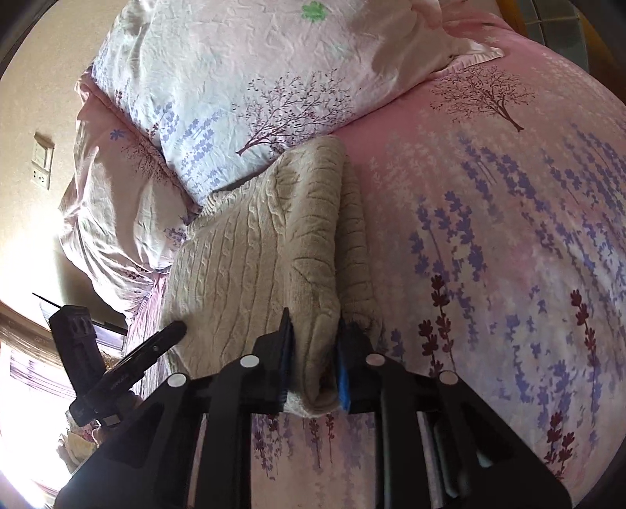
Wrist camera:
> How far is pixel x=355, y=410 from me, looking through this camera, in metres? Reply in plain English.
The estimated depth of pixel x=355, y=410 from the camera is 0.065 m.
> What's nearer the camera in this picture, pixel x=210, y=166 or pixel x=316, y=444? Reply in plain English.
Looking at pixel x=210, y=166 and pixel x=316, y=444, what sits nearer the lens is pixel x=316, y=444.
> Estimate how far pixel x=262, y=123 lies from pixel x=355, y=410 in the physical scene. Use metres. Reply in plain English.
Pixel x=355, y=410 and pixel x=262, y=123 are 0.251 m apart.
